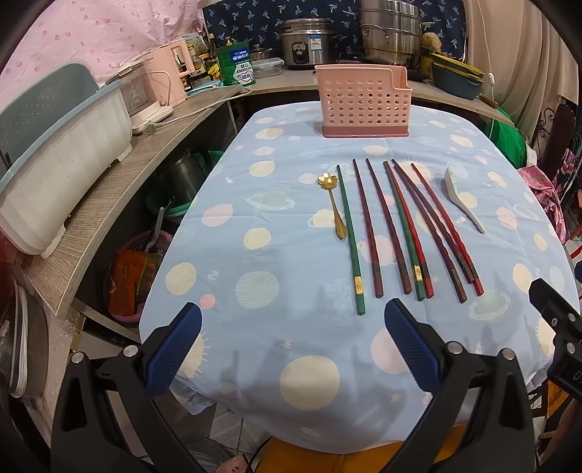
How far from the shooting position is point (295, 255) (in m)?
0.251

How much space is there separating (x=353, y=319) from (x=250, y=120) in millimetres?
553

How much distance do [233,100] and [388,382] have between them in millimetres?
927

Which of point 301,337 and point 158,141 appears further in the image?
point 158,141

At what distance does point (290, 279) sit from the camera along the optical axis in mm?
232

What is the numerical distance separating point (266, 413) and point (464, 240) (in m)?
0.296

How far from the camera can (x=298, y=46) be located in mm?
684

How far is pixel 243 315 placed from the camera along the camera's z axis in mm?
213

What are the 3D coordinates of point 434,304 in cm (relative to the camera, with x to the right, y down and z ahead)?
(14.6, 7.0, 18.7)

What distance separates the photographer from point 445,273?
20.5 centimetres

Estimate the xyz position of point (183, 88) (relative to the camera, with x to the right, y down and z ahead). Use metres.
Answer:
(-0.383, -0.524, 0.596)

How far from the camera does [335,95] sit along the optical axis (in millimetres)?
344

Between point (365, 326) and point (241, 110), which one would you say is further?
point (241, 110)

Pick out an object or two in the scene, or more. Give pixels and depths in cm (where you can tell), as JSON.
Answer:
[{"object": "small gold spoon", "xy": [333, 204], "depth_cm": 29.3}, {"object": "blue planet-print cloth", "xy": [276, 226], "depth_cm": 28.2}, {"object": "pink perforated utensil holder", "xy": [363, 103], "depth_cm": 34.6}, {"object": "wooden counter", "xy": [120, 189], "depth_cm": 29.3}, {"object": "white dish rack", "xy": [62, 153]}, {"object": "white ceramic spoon", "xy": [453, 190], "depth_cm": 25.8}]

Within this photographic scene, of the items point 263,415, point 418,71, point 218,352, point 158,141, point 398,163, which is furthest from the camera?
point 418,71

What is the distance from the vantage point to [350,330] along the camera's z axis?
18.9 cm

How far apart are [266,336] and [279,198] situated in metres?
0.190

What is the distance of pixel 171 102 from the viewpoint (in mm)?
582
